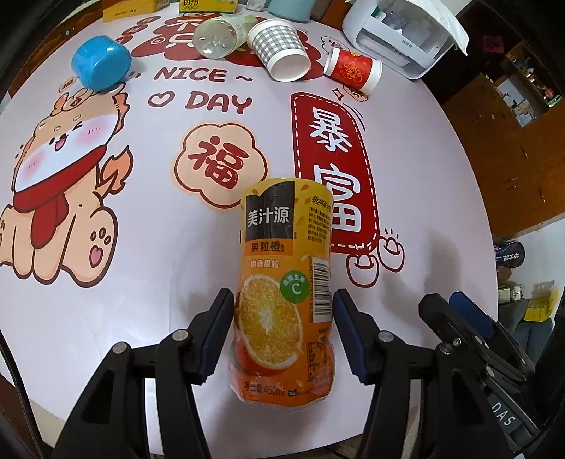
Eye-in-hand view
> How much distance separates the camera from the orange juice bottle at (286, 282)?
10.1 centimetres.
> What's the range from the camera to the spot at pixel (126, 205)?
13.8 centimetres.
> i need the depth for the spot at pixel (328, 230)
12.2 centimetres.
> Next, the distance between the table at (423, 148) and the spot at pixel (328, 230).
33.0 centimetres.
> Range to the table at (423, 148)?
30.2 centimetres.
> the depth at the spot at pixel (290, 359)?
9.0 centimetres.
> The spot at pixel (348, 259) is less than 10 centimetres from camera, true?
Nope.
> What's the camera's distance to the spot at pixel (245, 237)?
12.0 centimetres.
